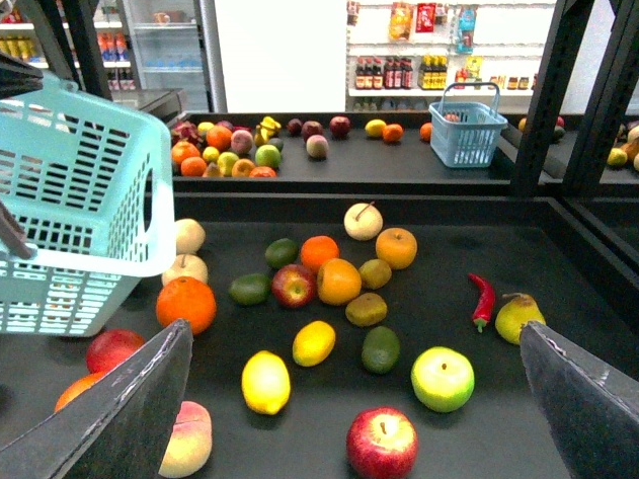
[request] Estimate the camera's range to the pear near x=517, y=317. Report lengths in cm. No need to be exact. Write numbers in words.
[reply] Sixty-five centimetres
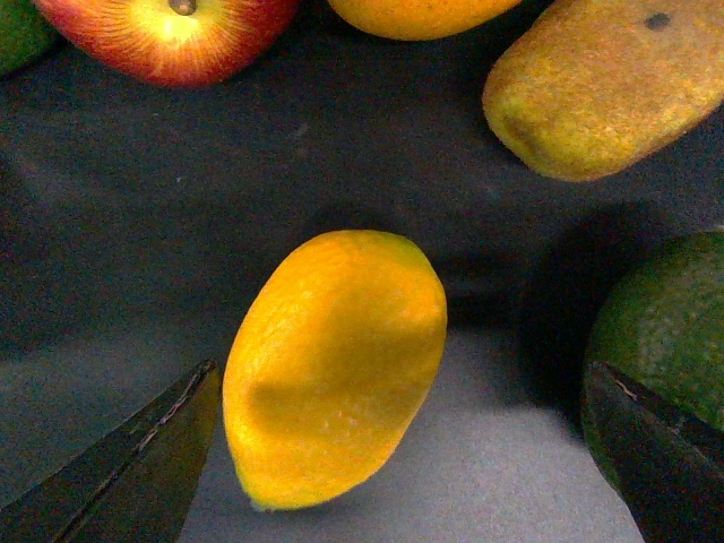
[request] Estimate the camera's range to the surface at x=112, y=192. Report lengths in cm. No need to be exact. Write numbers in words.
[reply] Sixteen centimetres
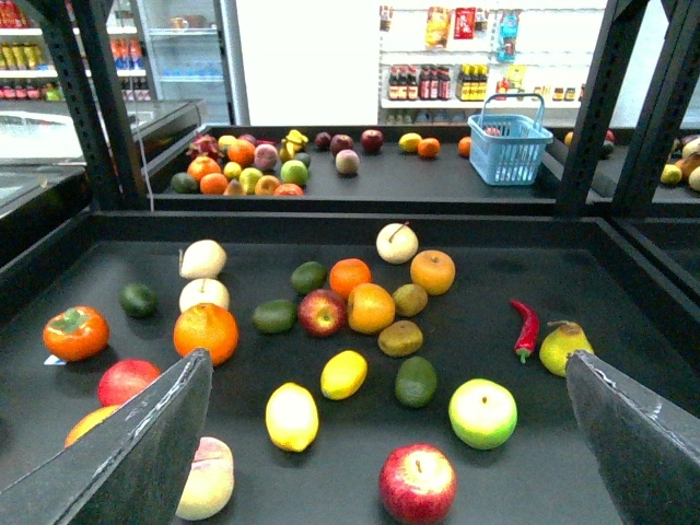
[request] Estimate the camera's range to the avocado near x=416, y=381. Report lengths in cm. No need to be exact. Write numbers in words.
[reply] Sixty centimetres
